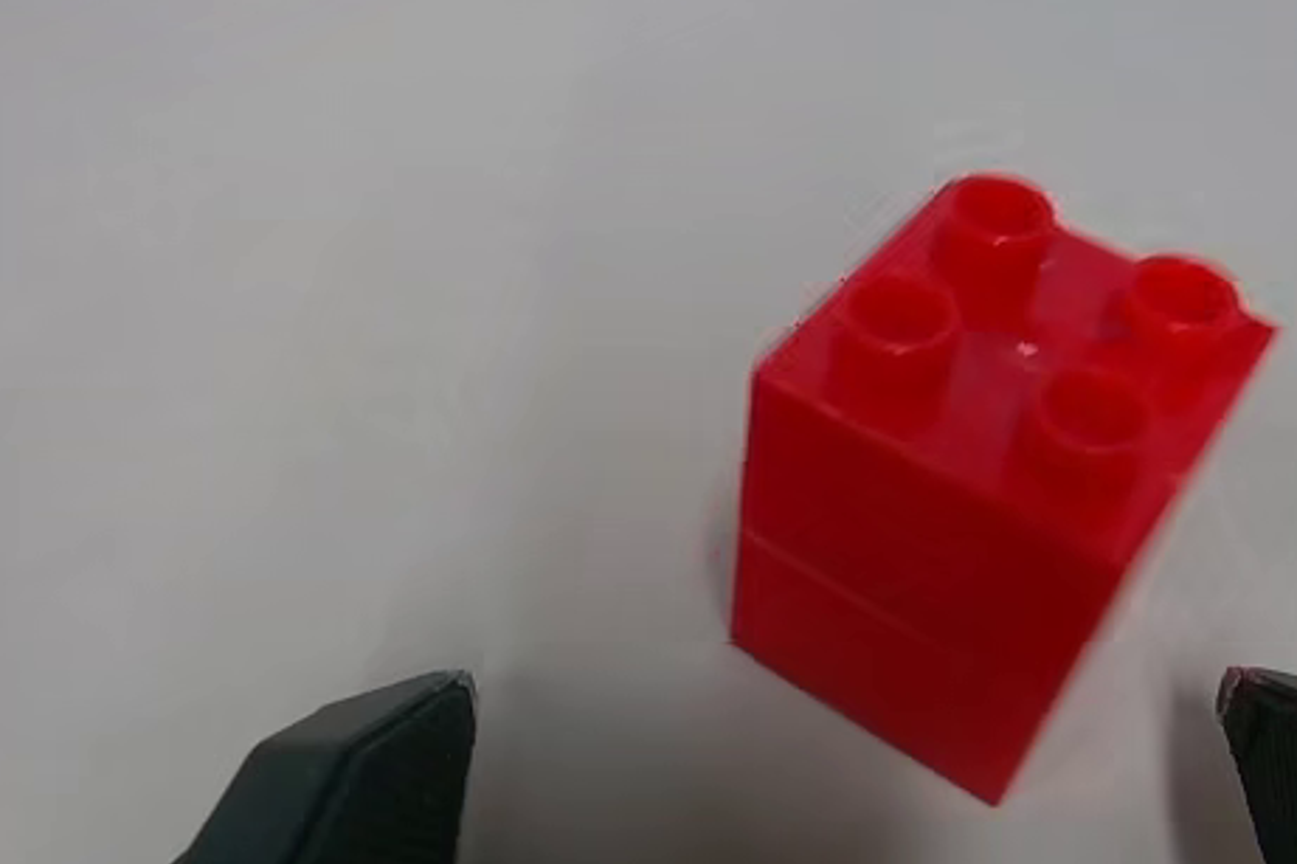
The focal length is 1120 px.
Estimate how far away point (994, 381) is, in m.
0.083
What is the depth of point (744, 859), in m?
0.098
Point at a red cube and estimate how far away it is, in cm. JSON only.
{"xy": [974, 429], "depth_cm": 7.9}
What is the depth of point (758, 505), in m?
0.091
